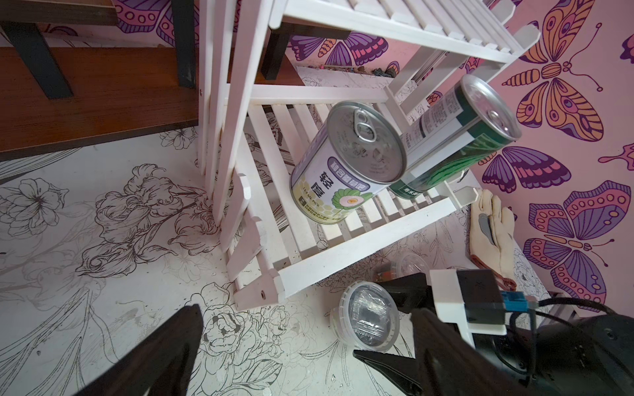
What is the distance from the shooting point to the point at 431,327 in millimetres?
82

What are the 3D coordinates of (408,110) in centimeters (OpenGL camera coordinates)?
(15.8, 12.2, -34.5)

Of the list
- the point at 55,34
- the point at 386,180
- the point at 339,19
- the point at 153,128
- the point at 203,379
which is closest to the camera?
the point at 339,19

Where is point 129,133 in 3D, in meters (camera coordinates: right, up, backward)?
(-0.242, 0.077, -0.303)

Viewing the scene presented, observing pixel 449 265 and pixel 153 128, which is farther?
pixel 449 265

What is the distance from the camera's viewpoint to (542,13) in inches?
20.83

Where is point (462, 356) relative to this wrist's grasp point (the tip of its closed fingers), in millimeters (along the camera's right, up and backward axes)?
(47, 4, 27)

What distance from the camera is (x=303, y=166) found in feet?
0.657

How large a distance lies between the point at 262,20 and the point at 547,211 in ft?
2.684

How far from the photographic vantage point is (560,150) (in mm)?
543

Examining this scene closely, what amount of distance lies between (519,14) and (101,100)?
0.909 m

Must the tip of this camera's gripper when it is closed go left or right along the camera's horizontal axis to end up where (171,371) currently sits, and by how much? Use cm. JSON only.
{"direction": "left", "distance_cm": 4.9}

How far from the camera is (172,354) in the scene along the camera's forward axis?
0.258ft

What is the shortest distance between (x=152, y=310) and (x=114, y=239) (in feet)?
0.292

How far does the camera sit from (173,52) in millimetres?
379

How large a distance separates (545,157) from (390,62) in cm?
47.4

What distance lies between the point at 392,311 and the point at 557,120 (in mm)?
654

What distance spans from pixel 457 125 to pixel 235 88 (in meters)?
0.195

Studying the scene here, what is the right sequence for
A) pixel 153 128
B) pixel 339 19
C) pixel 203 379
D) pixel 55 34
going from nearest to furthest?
pixel 339 19
pixel 203 379
pixel 153 128
pixel 55 34

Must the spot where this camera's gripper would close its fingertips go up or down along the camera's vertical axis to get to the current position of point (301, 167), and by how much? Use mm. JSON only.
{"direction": "up", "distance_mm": 73}

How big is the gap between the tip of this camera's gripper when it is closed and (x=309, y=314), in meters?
0.238

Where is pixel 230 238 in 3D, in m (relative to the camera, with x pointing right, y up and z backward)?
(-0.085, -0.047, -0.250)

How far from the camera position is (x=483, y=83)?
8.96 inches

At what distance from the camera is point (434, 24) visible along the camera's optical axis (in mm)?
146

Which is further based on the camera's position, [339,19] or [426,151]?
[426,151]

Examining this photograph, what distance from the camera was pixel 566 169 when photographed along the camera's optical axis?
21.24 inches
